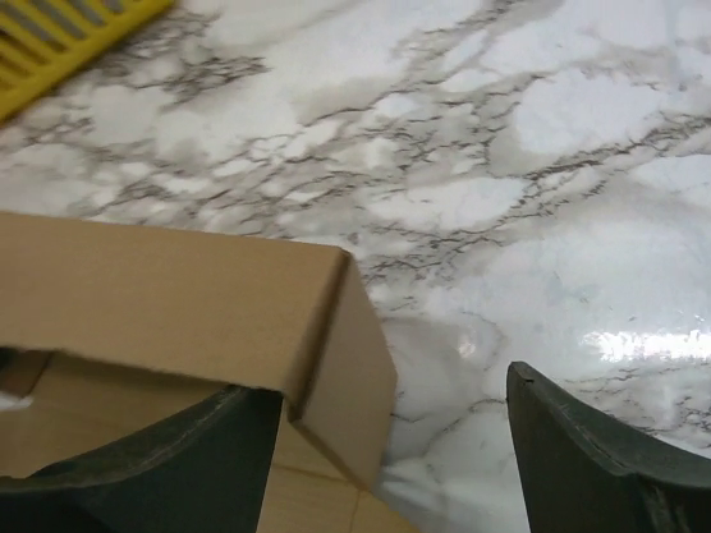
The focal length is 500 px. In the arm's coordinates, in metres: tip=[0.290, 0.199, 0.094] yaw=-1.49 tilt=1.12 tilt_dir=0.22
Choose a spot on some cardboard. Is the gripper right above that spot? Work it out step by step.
Cardboard: pixel (129, 320)
Where the gripper would land: (447, 392)
Error right in the image ≈ -0.064 m
Error up in the image ≈ 0.014 m
Image right, in the arm's axes = (cos(yaw), sin(yaw)) = (cos(-1.49), sin(-1.49)) = (0.081, -0.997)
Image up, in the arm's axes = (-sin(yaw), cos(yaw)) = (0.997, 0.081)
Move = error right × image right + error up × image up = -0.064 × (0.081, -0.997) + 0.014 × (0.997, 0.081) = (0.009, 0.065) m
Goal = tip + move = (0.290, 0.199) + (0.009, 0.065) = (0.299, 0.264) m
Length of the move = √(0.009² + 0.065²) = 0.066 m
Lined up (within 0.02 m)? 0.066 ≥ 0.02, so no
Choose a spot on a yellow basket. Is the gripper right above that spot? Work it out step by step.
Yellow basket: pixel (49, 37)
Where the gripper would land: (447, 392)
Error right in the image ≈ -0.220 m
Error up in the image ≈ 0.205 m
Image right, in the arm's axes = (cos(yaw), sin(yaw)) = (cos(-1.49), sin(-1.49)) = (0.081, -0.997)
Image up, in the arm's axes = (-sin(yaw), cos(yaw)) = (0.997, 0.081)
Move = error right × image right + error up × image up = -0.220 × (0.081, -0.997) + 0.205 × (0.997, 0.081) = (0.187, 0.236) m
Goal = tip + move = (0.290, 0.199) + (0.187, 0.236) = (0.477, 0.435) m
Length of the move = √(0.187² + 0.236²) = 0.301 m
Lined up (within 0.02 m)? 0.301 ≥ 0.02, so no
